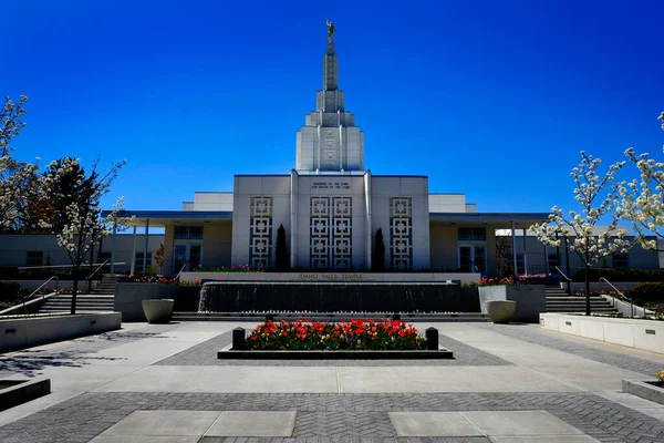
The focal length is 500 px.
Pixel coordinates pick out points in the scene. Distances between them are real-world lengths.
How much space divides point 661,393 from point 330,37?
163ft

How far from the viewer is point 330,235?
3209 cm

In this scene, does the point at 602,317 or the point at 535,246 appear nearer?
the point at 602,317

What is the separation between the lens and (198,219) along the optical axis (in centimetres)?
3300

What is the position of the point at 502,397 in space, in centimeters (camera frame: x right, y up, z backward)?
(253, -259, -737)

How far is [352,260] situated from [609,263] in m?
20.6

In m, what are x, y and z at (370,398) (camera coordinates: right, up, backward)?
(0.56, -2.58, -7.29)

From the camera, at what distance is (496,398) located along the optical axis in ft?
23.9

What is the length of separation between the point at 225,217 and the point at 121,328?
15.1 m

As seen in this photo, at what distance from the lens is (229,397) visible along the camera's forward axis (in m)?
7.31

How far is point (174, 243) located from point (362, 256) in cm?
1408

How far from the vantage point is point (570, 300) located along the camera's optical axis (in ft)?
80.4

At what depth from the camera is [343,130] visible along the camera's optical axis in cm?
4712

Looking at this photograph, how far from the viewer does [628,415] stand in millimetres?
6305

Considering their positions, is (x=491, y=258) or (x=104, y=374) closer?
(x=104, y=374)

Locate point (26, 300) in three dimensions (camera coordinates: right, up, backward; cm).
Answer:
(-1366, -353, -2227)

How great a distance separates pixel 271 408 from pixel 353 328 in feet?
18.2

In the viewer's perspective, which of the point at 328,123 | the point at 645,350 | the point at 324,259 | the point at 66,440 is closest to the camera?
the point at 66,440

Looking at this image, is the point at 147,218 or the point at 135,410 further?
the point at 147,218

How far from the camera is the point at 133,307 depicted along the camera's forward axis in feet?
70.9

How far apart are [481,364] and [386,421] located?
15.9 ft

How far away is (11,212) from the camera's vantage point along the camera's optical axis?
1302cm

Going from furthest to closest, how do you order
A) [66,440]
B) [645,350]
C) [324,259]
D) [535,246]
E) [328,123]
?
[328,123] > [535,246] > [324,259] > [645,350] > [66,440]
